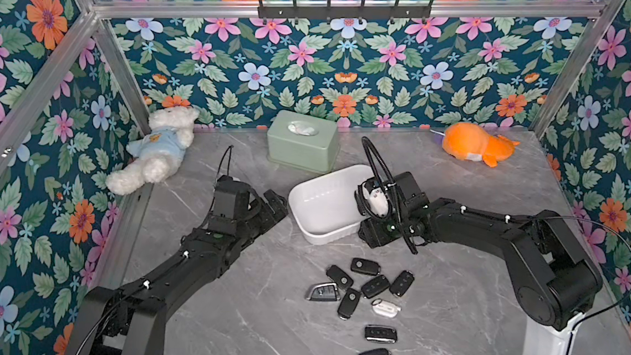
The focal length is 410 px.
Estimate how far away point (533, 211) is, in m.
1.048
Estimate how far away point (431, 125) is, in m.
1.250
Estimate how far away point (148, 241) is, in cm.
99.9
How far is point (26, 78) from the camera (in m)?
0.773
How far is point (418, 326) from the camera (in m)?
0.862
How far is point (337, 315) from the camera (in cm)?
87.6
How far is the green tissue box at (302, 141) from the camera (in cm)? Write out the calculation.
Opposite edges: (267, 135), (338, 147)
Actual size ≈ 19.6 cm
Size in pixels = √((338 - 267)² + (147 - 135)²) = 72 px
Depth = focal length × actual size / size in pixels = 410 × 19.6 / 72 = 111.6 cm
